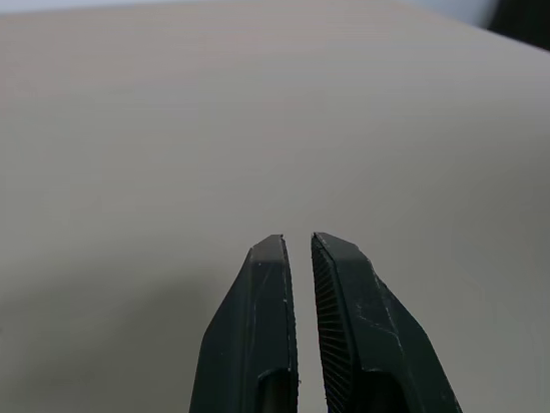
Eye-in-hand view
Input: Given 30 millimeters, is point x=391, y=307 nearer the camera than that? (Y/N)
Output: N.
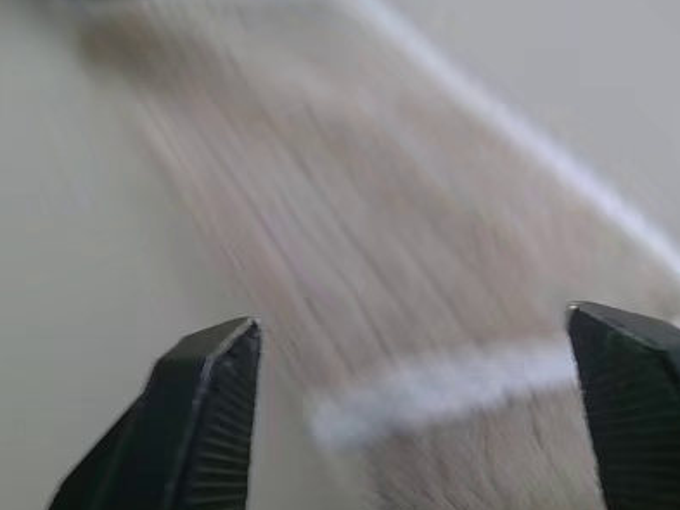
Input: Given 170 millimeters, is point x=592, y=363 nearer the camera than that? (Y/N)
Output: Y.
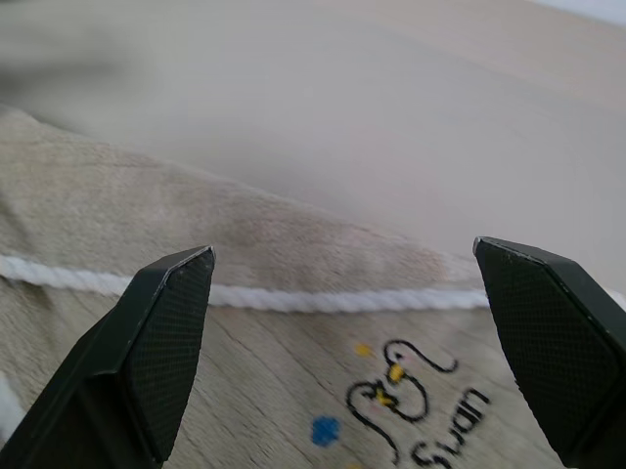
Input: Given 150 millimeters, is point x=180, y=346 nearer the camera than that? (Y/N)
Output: Y.
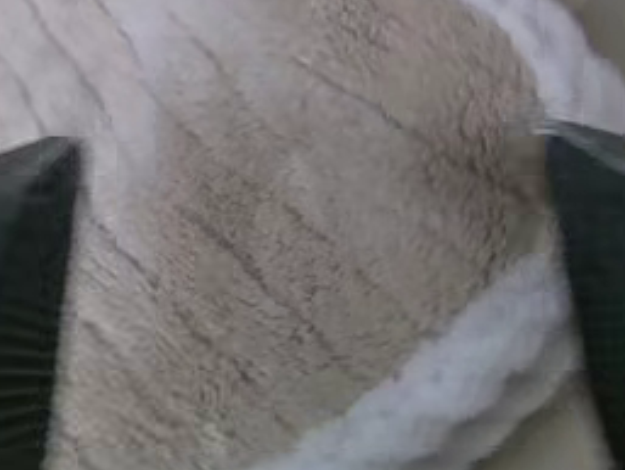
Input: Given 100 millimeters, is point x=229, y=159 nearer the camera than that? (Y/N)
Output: N.
